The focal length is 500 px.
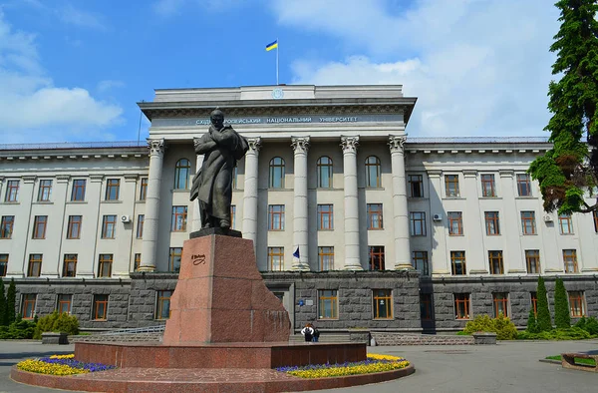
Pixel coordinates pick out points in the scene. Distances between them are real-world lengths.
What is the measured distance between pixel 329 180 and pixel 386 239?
6445mm

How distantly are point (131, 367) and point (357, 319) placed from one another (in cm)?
2564

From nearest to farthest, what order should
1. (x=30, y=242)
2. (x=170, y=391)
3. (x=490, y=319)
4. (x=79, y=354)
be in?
(x=170, y=391) → (x=79, y=354) → (x=490, y=319) → (x=30, y=242)

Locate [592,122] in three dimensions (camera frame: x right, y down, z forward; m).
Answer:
(10.66, -2.70, 18.05)

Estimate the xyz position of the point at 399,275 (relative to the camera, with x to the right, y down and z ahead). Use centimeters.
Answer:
(710, 561, 3522)

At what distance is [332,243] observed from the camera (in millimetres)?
37906

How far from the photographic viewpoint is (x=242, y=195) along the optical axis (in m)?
39.2

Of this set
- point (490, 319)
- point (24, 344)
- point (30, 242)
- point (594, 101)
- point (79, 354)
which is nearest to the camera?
point (79, 354)

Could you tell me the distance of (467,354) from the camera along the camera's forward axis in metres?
21.1

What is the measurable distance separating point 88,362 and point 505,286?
33.6 meters

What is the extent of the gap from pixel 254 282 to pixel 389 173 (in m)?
28.4

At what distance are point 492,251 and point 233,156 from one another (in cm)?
3138

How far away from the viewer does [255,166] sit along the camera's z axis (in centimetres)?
3828

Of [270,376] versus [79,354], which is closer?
[270,376]

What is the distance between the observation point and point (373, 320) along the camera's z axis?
3450 centimetres

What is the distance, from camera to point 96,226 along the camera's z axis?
133ft

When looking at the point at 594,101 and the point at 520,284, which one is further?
the point at 520,284

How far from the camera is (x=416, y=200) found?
4025cm

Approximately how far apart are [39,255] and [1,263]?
3.23 meters

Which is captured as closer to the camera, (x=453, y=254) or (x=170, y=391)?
(x=170, y=391)

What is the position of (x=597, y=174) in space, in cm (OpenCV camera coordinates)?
(1089, -82, 1812)

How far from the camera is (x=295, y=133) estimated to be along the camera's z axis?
127ft

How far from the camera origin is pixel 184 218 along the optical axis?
39.5 m
